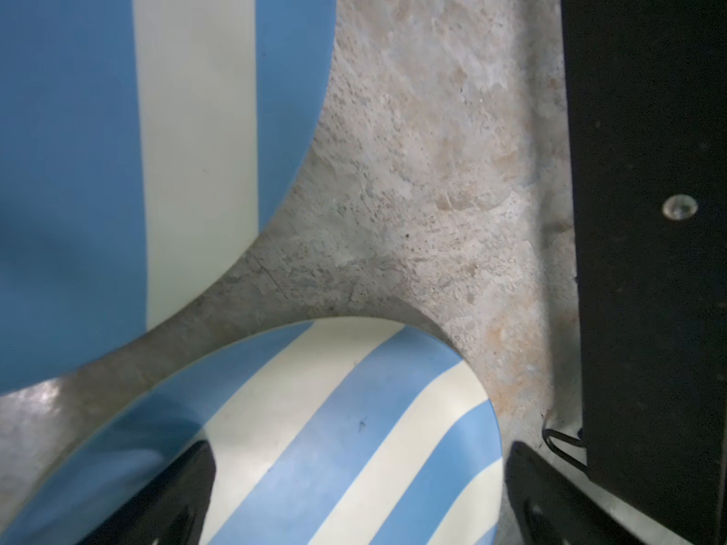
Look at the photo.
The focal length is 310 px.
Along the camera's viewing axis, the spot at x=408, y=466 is 14 cm out.
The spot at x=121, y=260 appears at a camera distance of 8 cm.
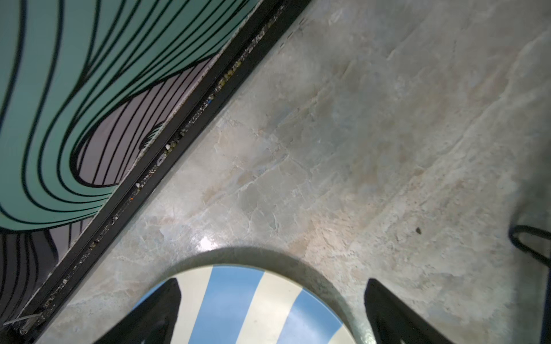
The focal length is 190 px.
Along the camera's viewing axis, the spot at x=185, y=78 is 16 cm out.
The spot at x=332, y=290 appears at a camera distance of 14 cm.
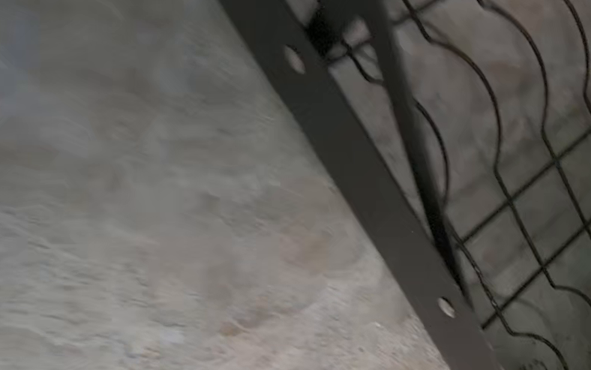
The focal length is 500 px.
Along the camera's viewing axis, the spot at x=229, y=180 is 23 cm out.
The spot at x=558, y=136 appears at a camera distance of 25 cm.
